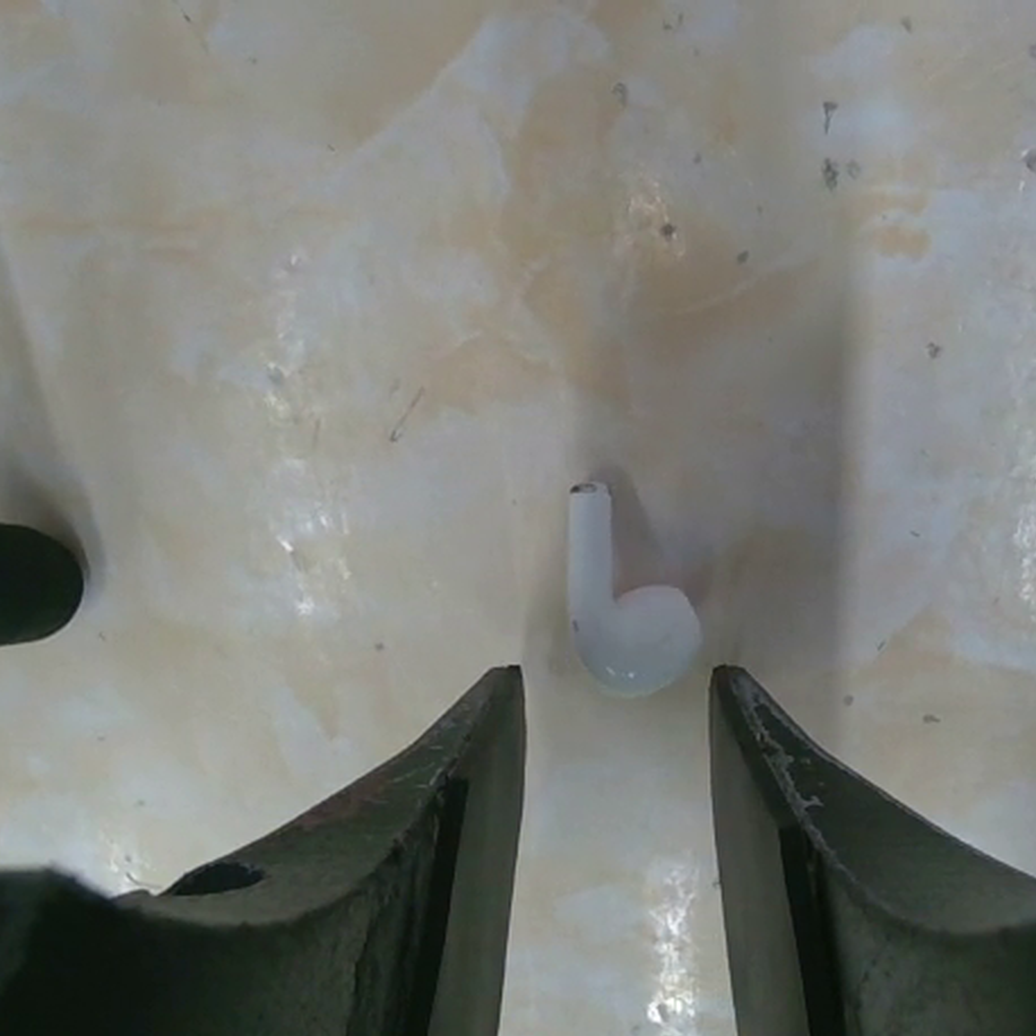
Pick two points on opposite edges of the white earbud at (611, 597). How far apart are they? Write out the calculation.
Physical span ≈ 2.7 cm
Opposite edges: (568, 538), (673, 683)
Span in the image = √((673 - 568)² + (683 - 538)²) = 179 px
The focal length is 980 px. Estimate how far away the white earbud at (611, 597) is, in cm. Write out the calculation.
Distance = focal length × physical span / span in the image = 980 × 2.7 / 179 = 14.8 cm
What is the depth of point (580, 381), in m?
0.14
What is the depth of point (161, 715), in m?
0.18
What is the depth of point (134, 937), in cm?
3.8
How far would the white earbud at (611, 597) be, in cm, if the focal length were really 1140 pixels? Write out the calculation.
Distance = focal length × physical span / span in the image = 1140 × 2.7 / 179 = 17.2 cm
